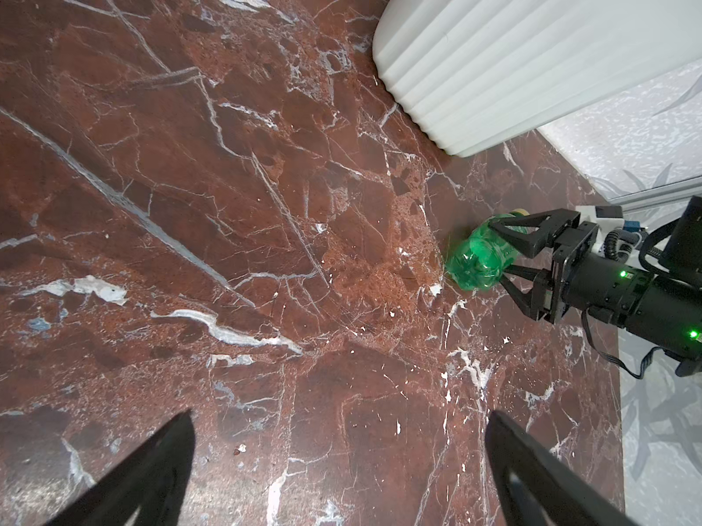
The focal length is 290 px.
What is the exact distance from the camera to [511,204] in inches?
19.86

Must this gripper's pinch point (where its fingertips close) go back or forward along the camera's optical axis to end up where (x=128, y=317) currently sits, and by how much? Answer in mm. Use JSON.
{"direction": "forward", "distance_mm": 115}

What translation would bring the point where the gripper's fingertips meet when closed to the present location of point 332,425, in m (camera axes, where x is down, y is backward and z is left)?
(0.095, -0.189, 0.013)

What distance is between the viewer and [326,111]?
32.7cm

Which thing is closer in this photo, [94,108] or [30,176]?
[30,176]

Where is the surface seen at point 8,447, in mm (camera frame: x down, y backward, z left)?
(104, -170, 207)

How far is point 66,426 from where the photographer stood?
0.184 metres

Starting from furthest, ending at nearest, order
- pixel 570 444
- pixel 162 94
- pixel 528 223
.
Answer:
pixel 570 444
pixel 528 223
pixel 162 94

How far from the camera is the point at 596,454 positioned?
54.7 cm

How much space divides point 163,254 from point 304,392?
164 mm

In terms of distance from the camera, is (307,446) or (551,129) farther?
(551,129)

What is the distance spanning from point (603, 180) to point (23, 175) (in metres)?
0.980

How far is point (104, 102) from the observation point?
217 mm

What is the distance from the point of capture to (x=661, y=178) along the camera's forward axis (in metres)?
0.692

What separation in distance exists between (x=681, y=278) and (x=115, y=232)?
0.455 metres

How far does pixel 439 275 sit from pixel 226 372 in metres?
0.272

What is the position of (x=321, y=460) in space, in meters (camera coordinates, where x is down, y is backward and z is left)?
(0.171, -0.273, 0.028)

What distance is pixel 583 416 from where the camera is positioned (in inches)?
21.24

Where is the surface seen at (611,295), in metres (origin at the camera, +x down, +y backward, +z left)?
(0.029, -0.294, -0.250)

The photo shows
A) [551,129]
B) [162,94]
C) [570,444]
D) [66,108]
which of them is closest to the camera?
[66,108]

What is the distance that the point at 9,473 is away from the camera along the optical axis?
16.9cm

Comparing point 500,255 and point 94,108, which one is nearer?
point 94,108

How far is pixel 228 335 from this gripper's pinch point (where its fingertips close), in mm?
179

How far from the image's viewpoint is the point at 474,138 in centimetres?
36.7

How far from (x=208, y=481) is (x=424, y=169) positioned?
0.387m

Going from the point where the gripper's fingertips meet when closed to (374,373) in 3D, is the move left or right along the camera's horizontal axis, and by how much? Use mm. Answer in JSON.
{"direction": "right", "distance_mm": 29}

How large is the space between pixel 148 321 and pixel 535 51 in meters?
0.379
